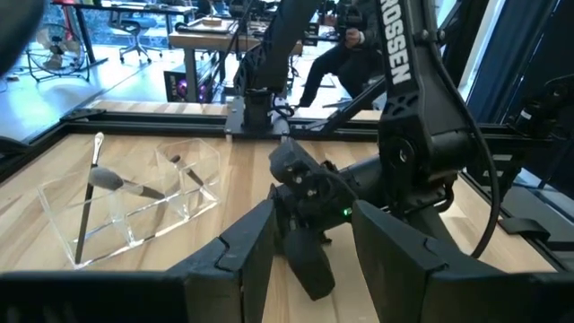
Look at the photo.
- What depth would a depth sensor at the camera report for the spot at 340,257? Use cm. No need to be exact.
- The depth is 34 cm.
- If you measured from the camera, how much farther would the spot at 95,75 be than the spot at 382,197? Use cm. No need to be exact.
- It's 320 cm farther away.
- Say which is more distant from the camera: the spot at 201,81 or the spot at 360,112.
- The spot at 201,81 is the more distant one.
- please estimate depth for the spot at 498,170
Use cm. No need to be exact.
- Somewhere near 65 cm.
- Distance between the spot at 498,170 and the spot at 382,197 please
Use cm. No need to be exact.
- Straight line: 55 cm.
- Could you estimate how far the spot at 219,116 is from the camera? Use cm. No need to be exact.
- Somewhere near 63 cm.
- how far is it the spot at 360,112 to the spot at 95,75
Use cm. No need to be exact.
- Roughly 385 cm.
